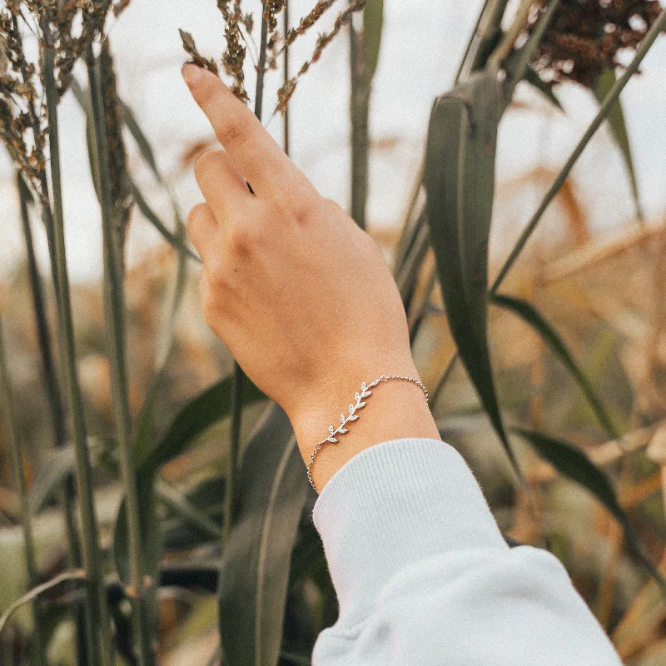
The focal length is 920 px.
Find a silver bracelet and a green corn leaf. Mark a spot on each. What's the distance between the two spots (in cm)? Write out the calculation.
Silver bracelet: pixel (355, 415), depth ≈ 42.5 cm
Green corn leaf: pixel (467, 220), depth ≈ 49.2 cm
Gap across the image ≈ 11.6 cm
Depth gap = 49.2 - 42.5 = 6.7 cm
Straight-line distance = √(gap across the image² + depth gap²) = √(11.6² + 6.7²) = 13.4 cm
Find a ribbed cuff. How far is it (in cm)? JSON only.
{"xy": [397, 515], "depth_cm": 40.8}
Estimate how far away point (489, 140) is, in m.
0.49
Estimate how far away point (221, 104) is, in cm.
43.9
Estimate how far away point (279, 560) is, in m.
0.55
